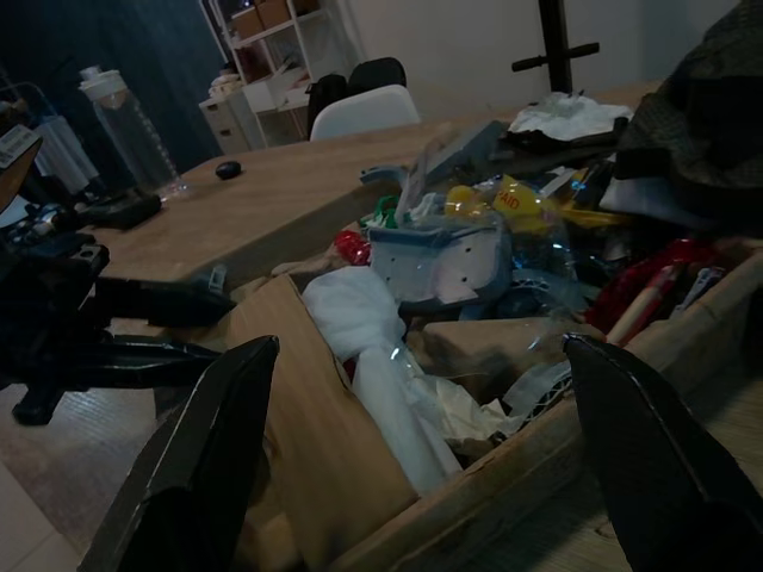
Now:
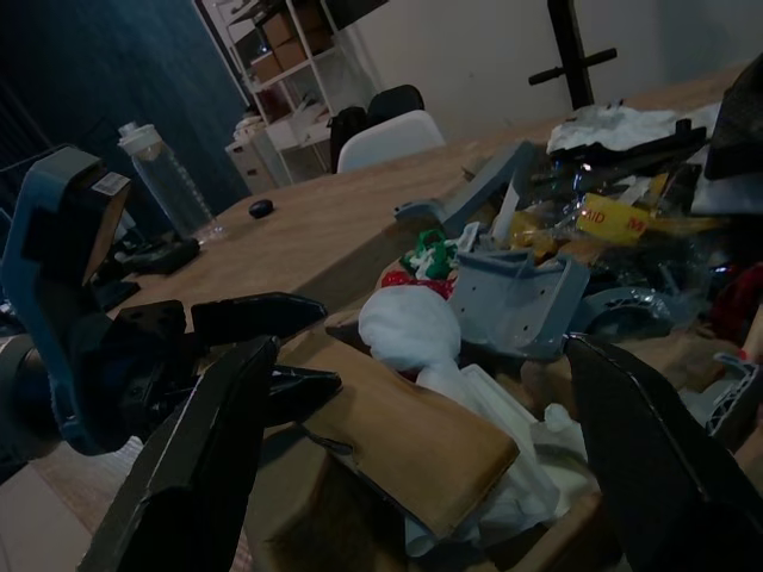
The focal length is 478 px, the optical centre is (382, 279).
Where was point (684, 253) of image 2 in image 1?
[589, 244]
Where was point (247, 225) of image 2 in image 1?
[213, 186]
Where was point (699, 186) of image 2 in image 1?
[611, 184]
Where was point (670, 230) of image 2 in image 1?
[578, 221]
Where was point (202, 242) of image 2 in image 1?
[164, 199]
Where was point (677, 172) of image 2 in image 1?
[595, 168]
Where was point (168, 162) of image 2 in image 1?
[133, 113]
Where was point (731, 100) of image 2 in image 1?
[645, 107]
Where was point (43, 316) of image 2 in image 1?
out of view
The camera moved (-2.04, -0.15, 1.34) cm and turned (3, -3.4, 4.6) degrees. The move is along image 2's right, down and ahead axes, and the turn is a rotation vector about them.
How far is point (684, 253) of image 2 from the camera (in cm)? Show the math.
Same point in image 1: (589, 244)
Lens distortion: small
With the camera's turn undone = (589, 244) rotated by (-3, 3.4, -4.6) degrees = (620, 250)
Disparity in x = 620 - 684 = -64 px
Pixels from centre = 620 - 382 = 238 px
Depth = (focal length · move right - pixels from centre · move ahead) / disparity = (478 · (-2.04) - 238 · 1.34) / (-64) = (-975.12 - 318.92) / (-64) = -1294.04 / (-64) = 20.2 cm
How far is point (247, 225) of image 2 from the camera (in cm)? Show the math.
Same point in image 1: (213, 186)
Lens distortion: small
With the camera's turn undone = (213, 186) rotated by (-3, 3.4, -4.6) degrees = (240, 226)
Disparity in x = 240 - 247 = -7 px, too small to triangulate
Estimated depth ≈ 83.9 cm
